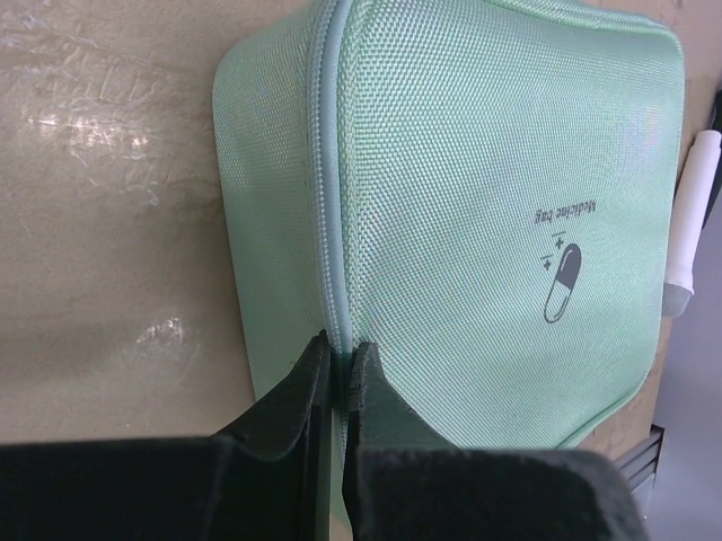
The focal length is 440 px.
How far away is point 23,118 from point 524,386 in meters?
0.22

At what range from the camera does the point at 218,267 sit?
0.643 feet

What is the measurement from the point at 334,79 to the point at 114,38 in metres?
0.10

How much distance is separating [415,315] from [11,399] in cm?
14.8

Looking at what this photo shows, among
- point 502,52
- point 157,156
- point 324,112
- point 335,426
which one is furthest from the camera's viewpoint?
point 157,156

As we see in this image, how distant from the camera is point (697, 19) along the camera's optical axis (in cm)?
48.5

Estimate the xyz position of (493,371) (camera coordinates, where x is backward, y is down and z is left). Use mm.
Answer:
(-184, 41, -52)

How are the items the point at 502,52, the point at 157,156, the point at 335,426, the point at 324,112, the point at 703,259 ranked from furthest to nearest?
the point at 703,259
the point at 157,156
the point at 502,52
the point at 324,112
the point at 335,426

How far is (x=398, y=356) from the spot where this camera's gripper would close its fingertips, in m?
0.02

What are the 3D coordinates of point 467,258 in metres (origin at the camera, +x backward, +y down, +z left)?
(-0.161, -0.006, -0.036)

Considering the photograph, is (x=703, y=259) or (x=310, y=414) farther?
(x=703, y=259)

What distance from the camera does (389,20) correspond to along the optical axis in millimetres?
123

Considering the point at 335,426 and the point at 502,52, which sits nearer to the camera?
the point at 335,426

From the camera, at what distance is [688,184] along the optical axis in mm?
516

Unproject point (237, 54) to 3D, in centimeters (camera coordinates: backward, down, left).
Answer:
(-16.3, -8.2, 4.9)

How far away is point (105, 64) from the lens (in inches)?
6.15

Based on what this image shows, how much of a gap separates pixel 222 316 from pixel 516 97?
0.501 feet

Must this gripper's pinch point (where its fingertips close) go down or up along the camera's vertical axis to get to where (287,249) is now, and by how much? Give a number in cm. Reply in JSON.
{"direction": "up", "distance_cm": 3.3}

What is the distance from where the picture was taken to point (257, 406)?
89 mm

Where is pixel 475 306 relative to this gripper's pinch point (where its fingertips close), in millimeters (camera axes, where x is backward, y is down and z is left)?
(-20, -12, -49)

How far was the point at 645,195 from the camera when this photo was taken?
9.43 inches

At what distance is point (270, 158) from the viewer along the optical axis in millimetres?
143

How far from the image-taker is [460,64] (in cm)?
14.2

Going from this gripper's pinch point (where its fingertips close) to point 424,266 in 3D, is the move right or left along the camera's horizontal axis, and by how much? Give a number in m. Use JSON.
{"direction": "right", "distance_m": 0.027}

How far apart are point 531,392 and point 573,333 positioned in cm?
3.9

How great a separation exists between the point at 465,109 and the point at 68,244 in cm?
14.9
